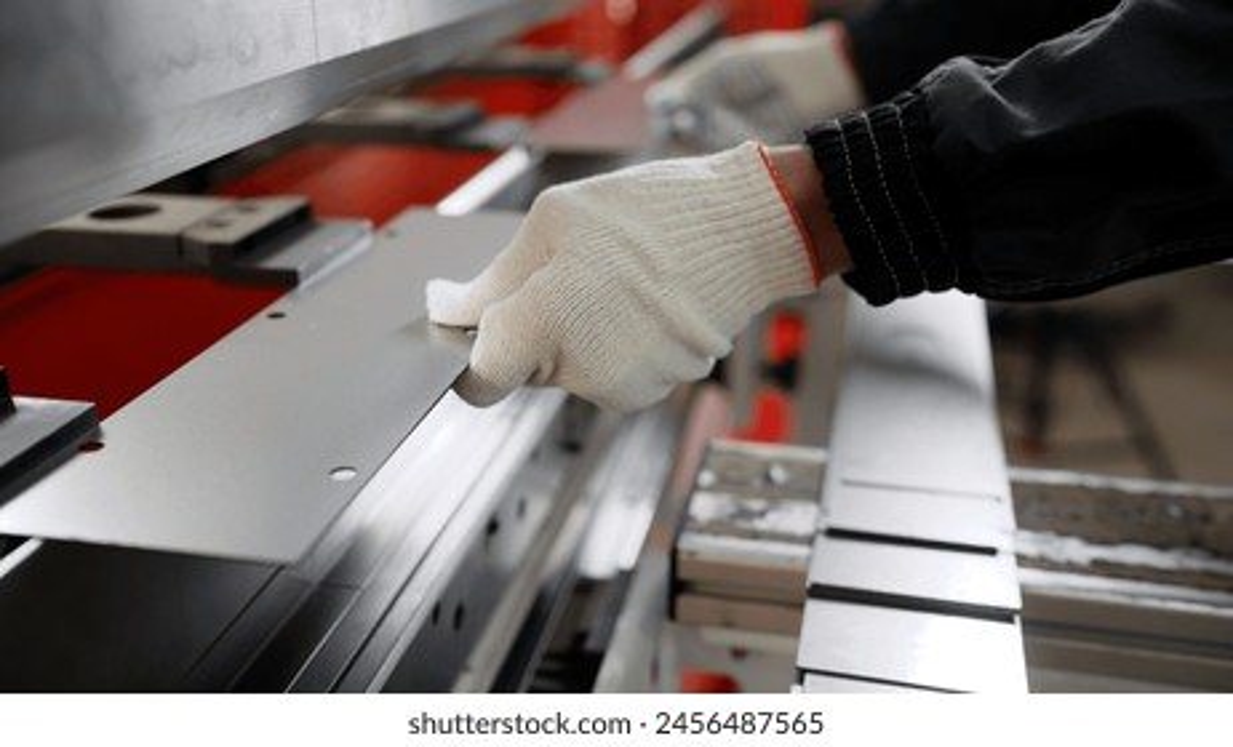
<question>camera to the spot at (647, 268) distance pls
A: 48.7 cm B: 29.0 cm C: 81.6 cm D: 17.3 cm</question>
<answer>C</answer>
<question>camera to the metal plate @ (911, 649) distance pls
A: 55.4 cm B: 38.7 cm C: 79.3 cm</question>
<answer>C</answer>
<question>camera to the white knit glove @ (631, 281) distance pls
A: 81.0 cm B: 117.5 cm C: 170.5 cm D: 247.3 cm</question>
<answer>A</answer>
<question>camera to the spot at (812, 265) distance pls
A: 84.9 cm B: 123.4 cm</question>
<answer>A</answer>
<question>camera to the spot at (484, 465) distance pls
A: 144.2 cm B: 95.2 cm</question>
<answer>B</answer>
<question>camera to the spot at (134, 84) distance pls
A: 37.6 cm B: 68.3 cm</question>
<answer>B</answer>
